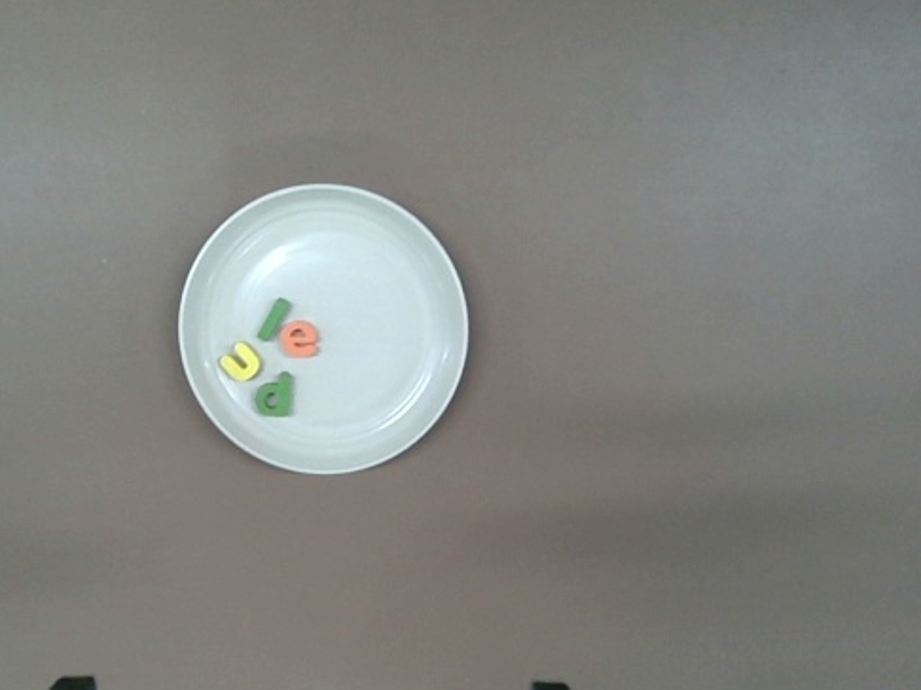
how wide is the beige plate seen at [383, 268], more than 9 cm? Yes
